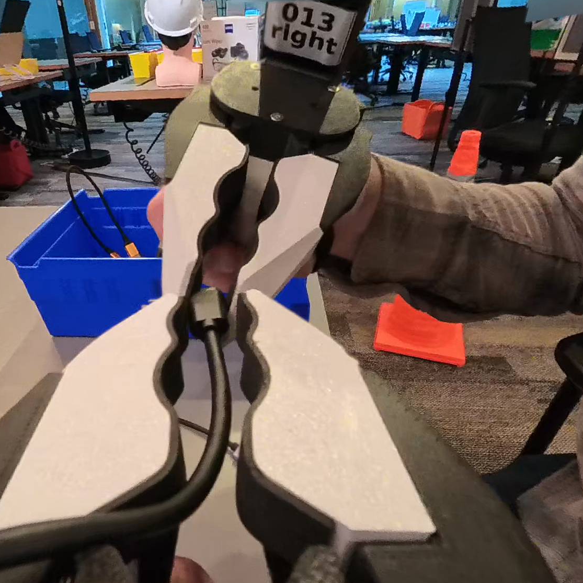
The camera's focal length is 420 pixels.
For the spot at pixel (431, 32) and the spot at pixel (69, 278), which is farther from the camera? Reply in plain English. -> The spot at pixel (431, 32), by depth.
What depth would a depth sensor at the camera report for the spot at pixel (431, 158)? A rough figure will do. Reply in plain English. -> Around 3.8 meters.
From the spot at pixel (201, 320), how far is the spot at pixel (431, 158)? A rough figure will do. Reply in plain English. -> Around 4.0 meters.
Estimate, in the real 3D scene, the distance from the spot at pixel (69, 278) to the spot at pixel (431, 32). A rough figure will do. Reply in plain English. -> roughly 6.2 meters
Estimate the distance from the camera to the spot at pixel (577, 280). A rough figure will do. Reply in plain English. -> 0.4 meters, roughly.
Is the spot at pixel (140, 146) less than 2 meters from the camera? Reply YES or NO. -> NO.
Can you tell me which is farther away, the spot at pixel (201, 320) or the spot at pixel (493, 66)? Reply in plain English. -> The spot at pixel (493, 66) is the more distant one.
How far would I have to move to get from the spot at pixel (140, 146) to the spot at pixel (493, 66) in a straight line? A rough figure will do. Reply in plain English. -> Looks like 3.1 meters.
